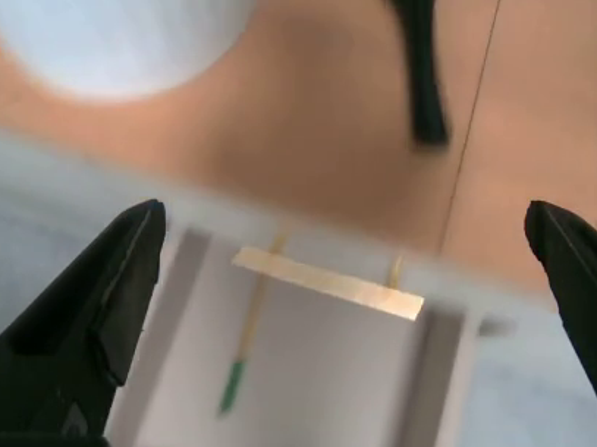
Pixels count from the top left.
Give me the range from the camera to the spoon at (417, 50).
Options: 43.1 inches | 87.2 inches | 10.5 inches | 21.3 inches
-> 10.5 inches
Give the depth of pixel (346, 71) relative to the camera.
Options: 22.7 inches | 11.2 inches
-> 11.2 inches
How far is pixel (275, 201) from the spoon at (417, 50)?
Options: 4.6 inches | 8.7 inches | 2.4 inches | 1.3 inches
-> 4.6 inches
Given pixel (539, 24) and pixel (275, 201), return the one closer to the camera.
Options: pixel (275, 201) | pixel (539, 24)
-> pixel (275, 201)
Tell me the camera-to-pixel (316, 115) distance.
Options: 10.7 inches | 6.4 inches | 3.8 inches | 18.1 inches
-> 10.7 inches
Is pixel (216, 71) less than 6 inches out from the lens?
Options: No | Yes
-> No
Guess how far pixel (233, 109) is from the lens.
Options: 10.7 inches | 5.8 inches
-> 10.7 inches
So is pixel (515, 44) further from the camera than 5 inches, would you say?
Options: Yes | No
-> Yes
